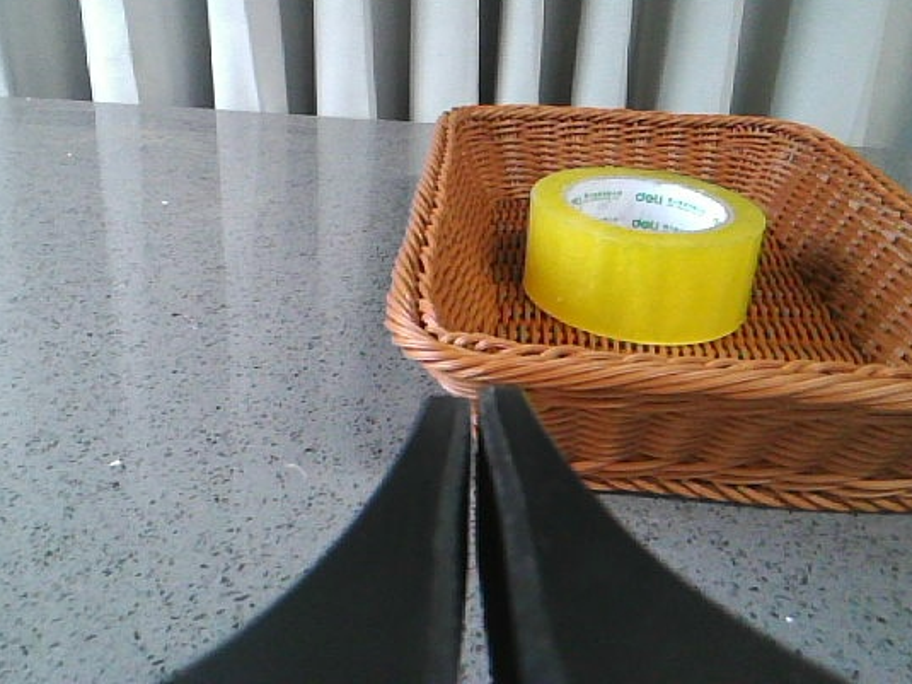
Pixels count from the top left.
The tape at pixel (643, 255) width? [centimetres]
10.5 cm
How far into the scene is the tape at pixel (643, 255), counting from the camera? [centimetres]
35.4 cm
